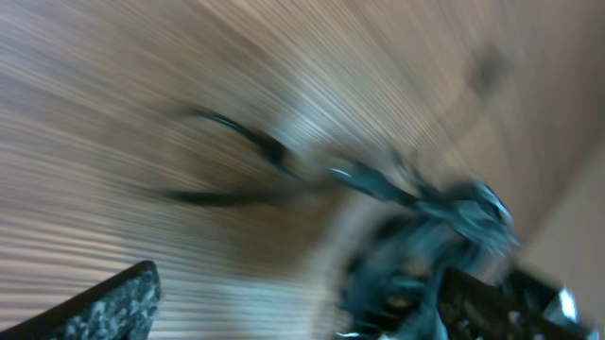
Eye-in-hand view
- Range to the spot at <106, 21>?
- Roughly 121 mm from the viewpoint.
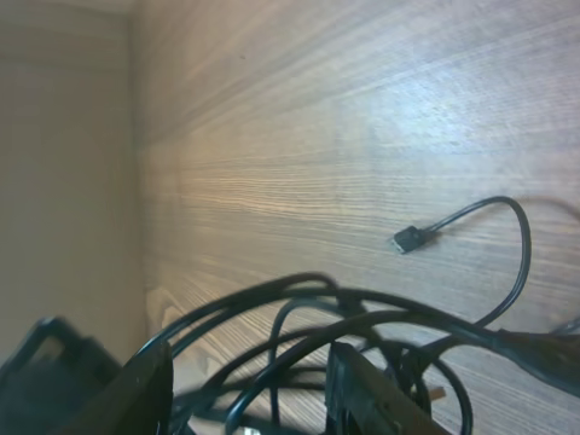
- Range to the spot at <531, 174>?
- Roughly 213 mm from the viewpoint.
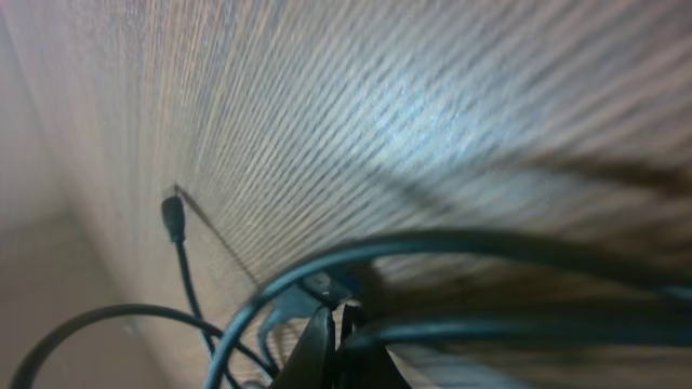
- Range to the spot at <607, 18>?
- Roughly 40 mm from the viewpoint.
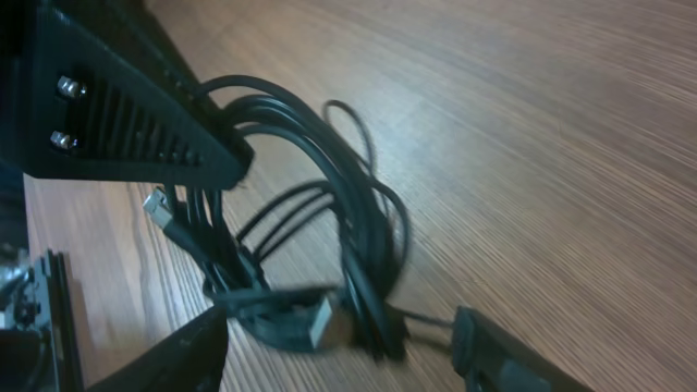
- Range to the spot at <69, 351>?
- Roughly 375 mm from the viewpoint.
